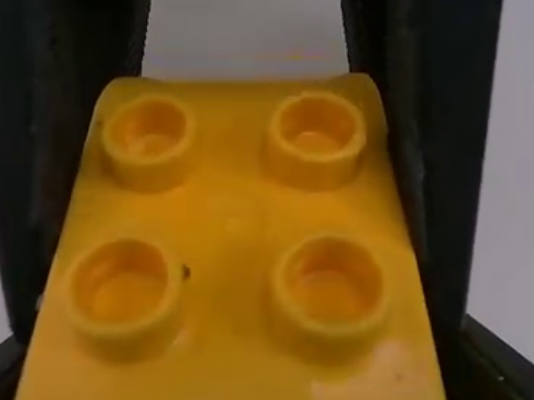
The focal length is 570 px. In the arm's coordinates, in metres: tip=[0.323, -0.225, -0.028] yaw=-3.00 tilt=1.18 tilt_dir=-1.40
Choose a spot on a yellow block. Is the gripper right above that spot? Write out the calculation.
Yellow block: pixel (233, 260)
Spot straight below the gripper: (247, 338)
Offset right in the image ≈ 0.001 m
Offset up in the image ≈ -0.005 m (as if seen from straight overhead; perspective puts the point's pixel above the landing spot)
Image right, in the arm's axes = (cos(yaw), sin(yaw)) = (cos(-3.00), sin(-3.00)) = (-0.990, -0.141)
Image up, in the arm's axes = (-sin(yaw), cos(yaw)) = (0.141, -0.990)
Move = offset right * image right + offset up * image up = 0.001 * (-0.990, -0.141) + (-0.005) * (0.141, -0.990) = (-0.002, 0.005) m
New position = tip + move = (0.323, -0.225) + (-0.002, 0.005) = (0.321, -0.220) m
Length of the move = sqrt((-0.002)^2 + 0.005^2) = 0.005 m
Lined up (within 0.02 m)? 0.005 < 0.02, so yes
